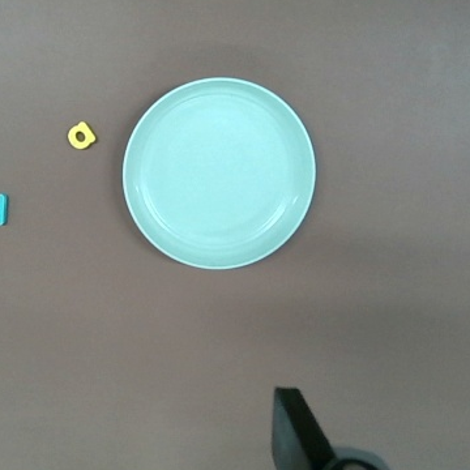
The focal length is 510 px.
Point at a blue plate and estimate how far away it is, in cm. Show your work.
Location: (218, 174)
Opposite edges: (123, 173), (315, 173)
Apparent size = 315 - 123 = 192 px
True size ≈ 19.9 cm
Distance from the camera = focal length · true size / apparent size = 510 · 19.9 / 192 = 52.9 cm
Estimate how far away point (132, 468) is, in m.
0.619
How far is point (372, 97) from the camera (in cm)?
52.7
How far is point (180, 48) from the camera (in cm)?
52.2
